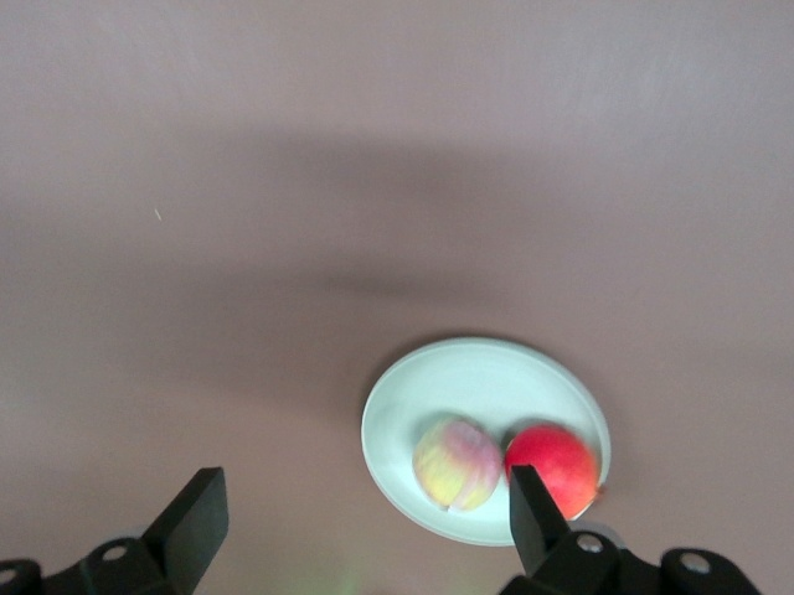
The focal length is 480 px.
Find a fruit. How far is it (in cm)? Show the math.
Pixel: (455, 458)
Opposite edges: (425, 433), (489, 496)
Apparent size = √((489 - 425)² + (496 - 433)²) = 90 px
True size ≈ 7.4 cm
Distance from the camera = focal length · true size / apparent size = 480 · 7.4 / 90 = 39.5 cm
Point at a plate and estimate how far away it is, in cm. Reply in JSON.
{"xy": [498, 383], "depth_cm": 43.3}
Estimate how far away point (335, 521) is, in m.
0.552
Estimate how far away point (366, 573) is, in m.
0.572
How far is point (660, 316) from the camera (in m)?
0.383
